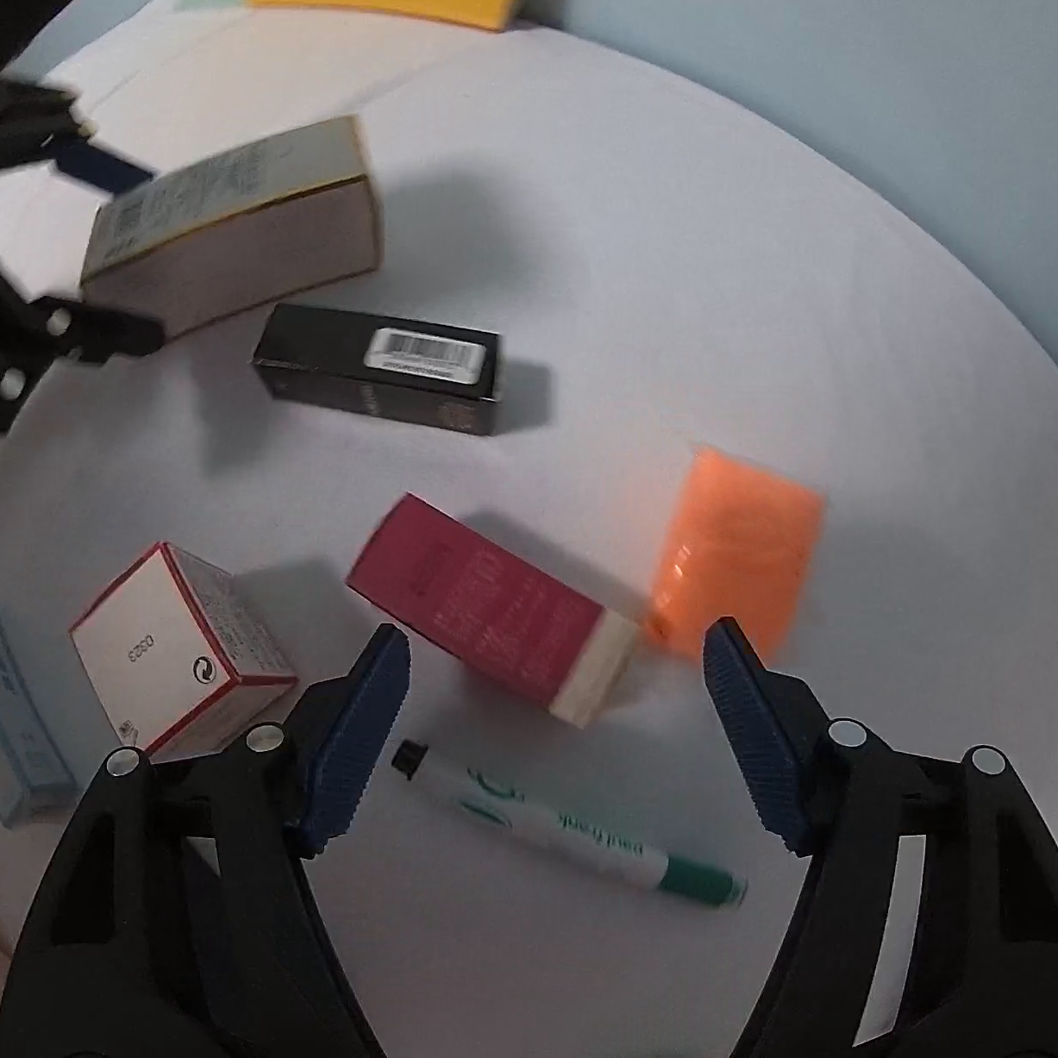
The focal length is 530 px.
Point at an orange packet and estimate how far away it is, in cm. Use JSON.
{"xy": [732, 559], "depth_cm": 14.1}
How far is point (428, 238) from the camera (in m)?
0.180
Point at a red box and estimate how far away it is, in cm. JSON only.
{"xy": [499, 602], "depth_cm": 11.8}
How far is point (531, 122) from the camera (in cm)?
21.8
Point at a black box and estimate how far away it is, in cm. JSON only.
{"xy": [387, 378], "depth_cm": 13.8}
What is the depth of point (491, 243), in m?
0.184
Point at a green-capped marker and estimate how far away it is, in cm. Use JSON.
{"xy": [577, 835], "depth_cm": 12.2}
